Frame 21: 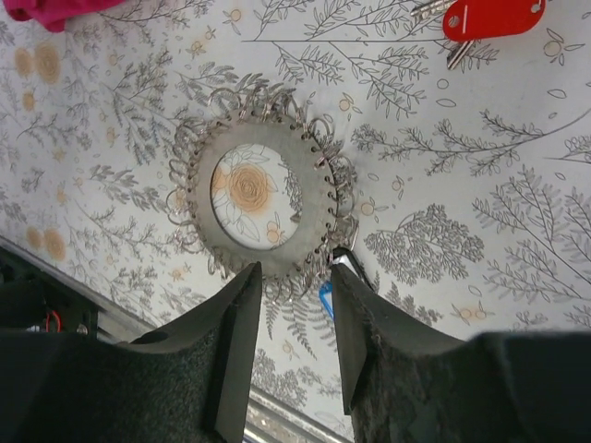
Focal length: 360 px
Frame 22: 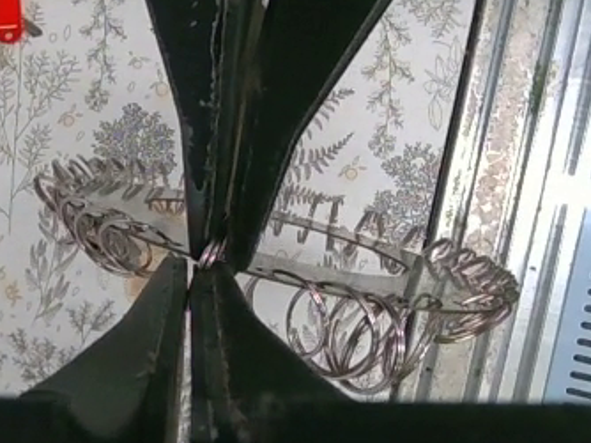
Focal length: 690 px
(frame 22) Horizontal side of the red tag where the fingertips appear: right
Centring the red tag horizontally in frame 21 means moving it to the left.
